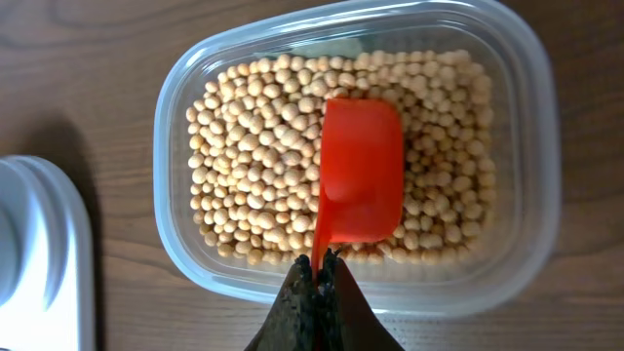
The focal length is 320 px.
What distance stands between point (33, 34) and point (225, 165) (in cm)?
29.9

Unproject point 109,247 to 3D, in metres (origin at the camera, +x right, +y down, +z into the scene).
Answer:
(-0.163, 0.060, 0.257)

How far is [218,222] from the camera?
149mm

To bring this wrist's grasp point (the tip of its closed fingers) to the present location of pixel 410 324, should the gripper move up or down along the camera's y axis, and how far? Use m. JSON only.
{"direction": "down", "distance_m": 0.050}

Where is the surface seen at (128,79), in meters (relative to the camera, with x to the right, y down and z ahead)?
(-0.147, -0.077, 0.256)

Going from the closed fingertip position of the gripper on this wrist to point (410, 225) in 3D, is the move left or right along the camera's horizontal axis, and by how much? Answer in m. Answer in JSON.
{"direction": "right", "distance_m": 0.043}

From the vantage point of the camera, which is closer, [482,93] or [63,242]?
[482,93]

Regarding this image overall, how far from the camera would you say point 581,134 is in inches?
6.04

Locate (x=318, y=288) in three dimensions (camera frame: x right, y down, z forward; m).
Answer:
(0.002, 0.029, 0.079)

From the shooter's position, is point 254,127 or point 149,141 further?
point 149,141

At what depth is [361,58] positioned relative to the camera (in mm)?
136

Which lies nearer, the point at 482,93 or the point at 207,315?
the point at 482,93

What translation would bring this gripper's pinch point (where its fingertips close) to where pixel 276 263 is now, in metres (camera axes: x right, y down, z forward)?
(-0.014, 0.006, 0.047)

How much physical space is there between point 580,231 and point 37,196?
1.133 ft

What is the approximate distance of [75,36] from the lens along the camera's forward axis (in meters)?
0.279

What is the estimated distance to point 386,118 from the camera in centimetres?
12.1

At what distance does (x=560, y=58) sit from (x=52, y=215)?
340 millimetres

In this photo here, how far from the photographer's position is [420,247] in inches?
5.20

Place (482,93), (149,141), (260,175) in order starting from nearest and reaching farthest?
1. (482,93)
2. (260,175)
3. (149,141)

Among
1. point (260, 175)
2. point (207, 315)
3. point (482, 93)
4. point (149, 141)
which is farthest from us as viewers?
point (149, 141)

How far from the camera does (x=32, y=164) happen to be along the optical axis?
255 mm

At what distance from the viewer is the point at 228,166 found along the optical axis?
0.149 metres

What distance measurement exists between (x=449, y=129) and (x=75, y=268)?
0.910 feet

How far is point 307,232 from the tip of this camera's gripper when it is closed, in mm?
46

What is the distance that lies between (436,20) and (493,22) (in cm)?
2.0

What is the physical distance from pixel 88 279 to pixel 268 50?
0.234 meters

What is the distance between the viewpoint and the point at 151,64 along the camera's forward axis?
0.248m
